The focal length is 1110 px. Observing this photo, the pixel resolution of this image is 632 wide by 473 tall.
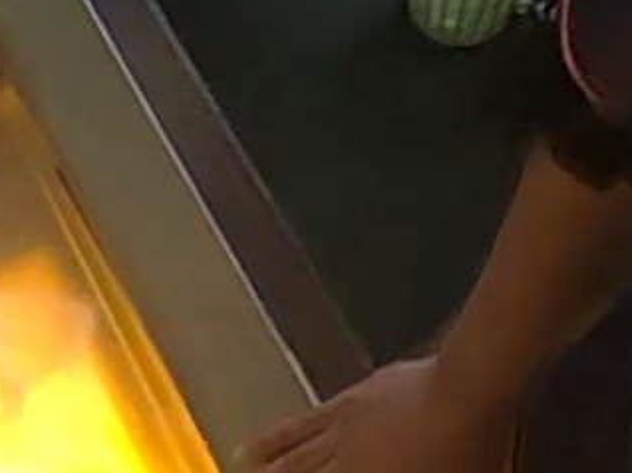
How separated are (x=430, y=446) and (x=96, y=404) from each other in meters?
0.348

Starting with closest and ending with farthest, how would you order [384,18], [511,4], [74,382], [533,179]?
[533,179]
[74,382]
[511,4]
[384,18]

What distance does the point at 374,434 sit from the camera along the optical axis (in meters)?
0.635

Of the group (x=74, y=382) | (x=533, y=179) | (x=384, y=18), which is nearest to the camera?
(x=533, y=179)

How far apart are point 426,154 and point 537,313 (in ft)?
4.880

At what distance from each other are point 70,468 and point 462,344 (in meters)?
0.363

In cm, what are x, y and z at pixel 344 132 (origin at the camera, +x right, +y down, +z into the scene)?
(5.3, -19.1, 203.8)

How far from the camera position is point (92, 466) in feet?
2.798

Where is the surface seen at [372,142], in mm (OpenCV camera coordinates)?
(104, -175, 2061)

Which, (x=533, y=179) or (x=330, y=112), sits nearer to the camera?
(x=533, y=179)

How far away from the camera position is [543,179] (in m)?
0.607

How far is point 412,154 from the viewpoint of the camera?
2095mm

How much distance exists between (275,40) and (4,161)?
1.008 meters

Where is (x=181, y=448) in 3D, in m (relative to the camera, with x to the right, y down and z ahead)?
(-0.082, 0.129, 0.678)

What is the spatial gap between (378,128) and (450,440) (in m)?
1.469

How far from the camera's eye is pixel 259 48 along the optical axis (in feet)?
6.442

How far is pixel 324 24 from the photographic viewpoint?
1.986 m

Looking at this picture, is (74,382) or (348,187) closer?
(74,382)

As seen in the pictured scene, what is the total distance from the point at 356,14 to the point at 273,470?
1.453 metres

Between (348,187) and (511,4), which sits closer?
(511,4)

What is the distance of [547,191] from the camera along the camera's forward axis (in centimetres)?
60.8

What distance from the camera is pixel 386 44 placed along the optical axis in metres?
2.027

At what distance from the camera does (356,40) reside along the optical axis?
6.560 ft
